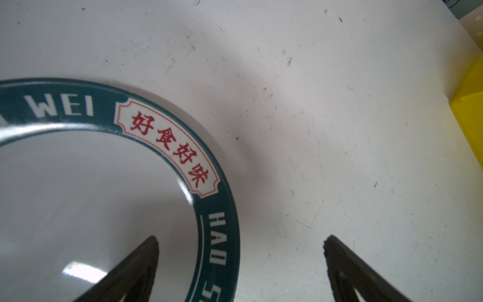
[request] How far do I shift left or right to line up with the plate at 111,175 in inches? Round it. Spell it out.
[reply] Left: three inches
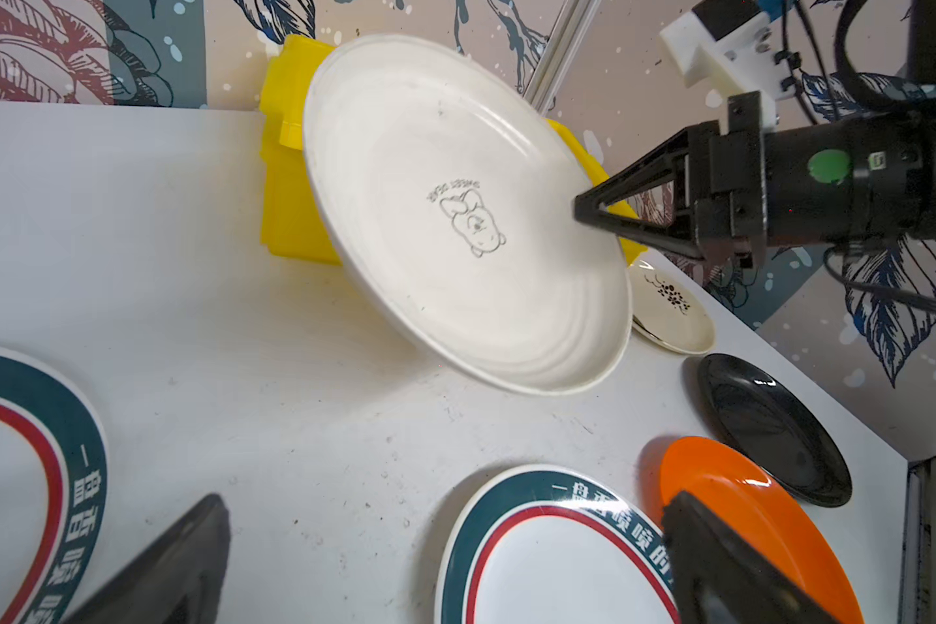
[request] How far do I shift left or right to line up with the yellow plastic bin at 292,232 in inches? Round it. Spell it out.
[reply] Left: five inches
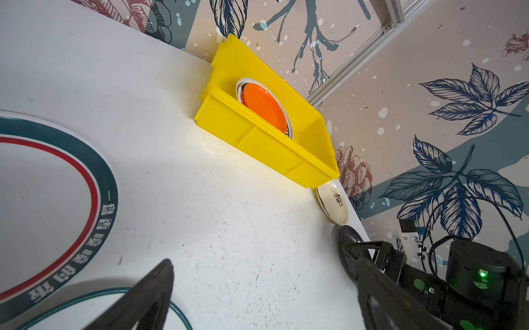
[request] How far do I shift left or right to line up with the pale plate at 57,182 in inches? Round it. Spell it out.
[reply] Left: eight inches
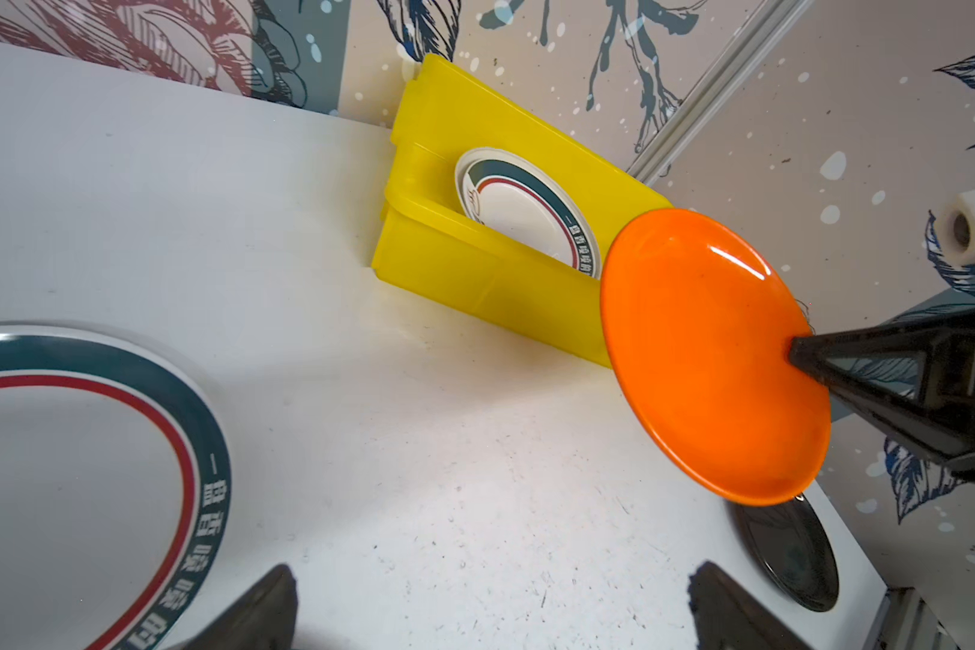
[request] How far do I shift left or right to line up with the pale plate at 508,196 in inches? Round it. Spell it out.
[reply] Right: one inch
